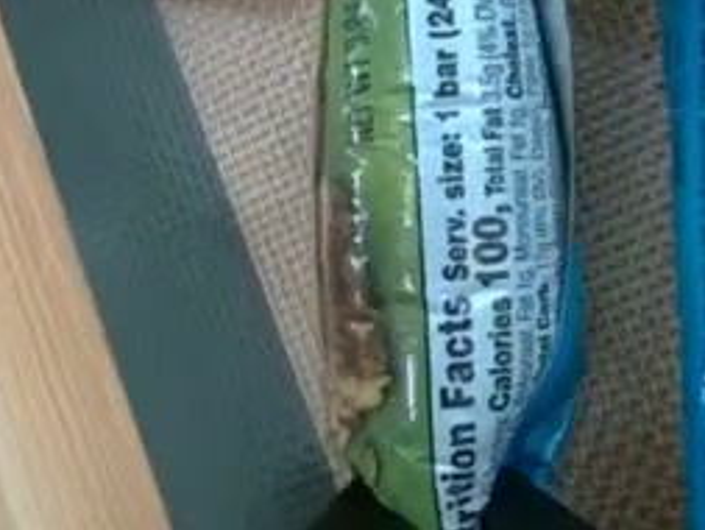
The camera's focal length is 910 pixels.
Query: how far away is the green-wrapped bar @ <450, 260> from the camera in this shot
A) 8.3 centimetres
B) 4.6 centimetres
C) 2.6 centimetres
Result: A)
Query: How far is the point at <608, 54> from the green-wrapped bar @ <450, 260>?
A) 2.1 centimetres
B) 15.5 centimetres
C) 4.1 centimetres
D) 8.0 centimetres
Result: C)
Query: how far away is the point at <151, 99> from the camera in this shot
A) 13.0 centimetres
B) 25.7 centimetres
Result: A)
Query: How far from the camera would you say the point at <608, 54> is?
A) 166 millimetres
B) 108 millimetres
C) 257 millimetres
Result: B)
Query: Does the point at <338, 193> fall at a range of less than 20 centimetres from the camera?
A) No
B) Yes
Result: B)
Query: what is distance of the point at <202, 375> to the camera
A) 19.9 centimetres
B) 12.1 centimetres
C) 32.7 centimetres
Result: B)
